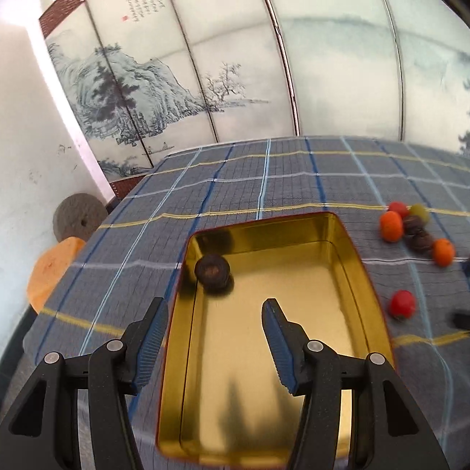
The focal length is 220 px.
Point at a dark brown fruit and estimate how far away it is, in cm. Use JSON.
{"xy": [211, 270], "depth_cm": 24.9}
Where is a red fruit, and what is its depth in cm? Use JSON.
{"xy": [396, 206], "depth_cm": 23.6}
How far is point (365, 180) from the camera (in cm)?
33.2
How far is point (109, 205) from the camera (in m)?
1.728
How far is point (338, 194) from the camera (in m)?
0.323
